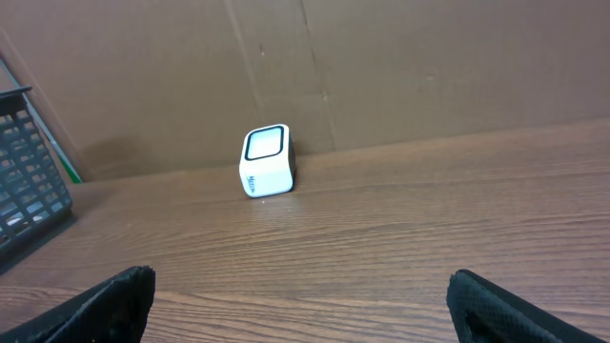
range to the spot at (283, 294) ... 33.4 cm
depth to the spot at (140, 139) ... 79.9 cm
3D dist the spot at (51, 251) to the spot at (140, 139) ... 32.8 cm
the spot at (51, 251) camera range ... 57.1 cm
the spot at (76, 257) camera range ... 52.5 cm
camera depth of the spot at (474, 108) ... 53.8 cm
measured depth of the spot at (402, 59) ... 53.3 cm
range to the spot at (559, 33) ... 45.6 cm
